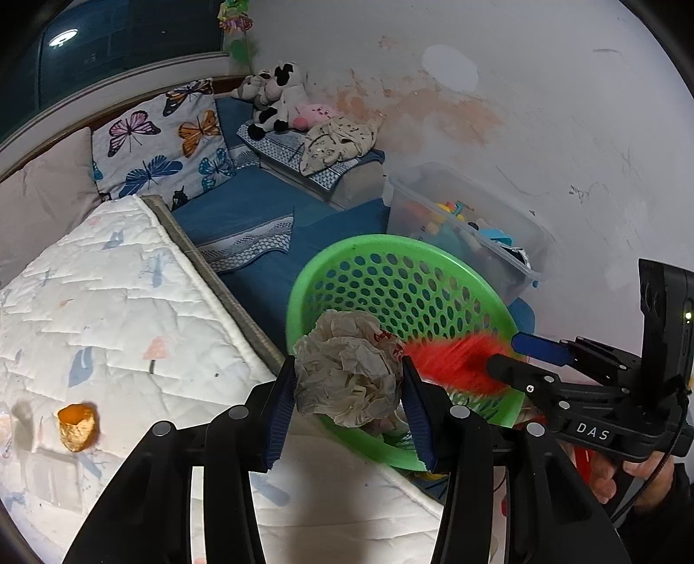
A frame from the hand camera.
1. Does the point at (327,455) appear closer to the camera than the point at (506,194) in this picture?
Yes.
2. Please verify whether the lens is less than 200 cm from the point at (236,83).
Yes.
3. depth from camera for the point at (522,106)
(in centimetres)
47.4
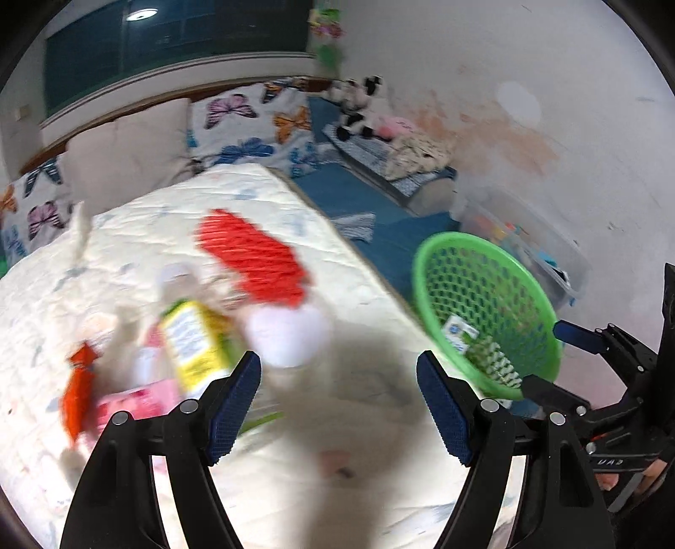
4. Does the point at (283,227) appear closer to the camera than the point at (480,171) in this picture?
Yes.
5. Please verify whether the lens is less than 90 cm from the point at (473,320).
Yes.
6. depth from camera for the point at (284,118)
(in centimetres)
92.7
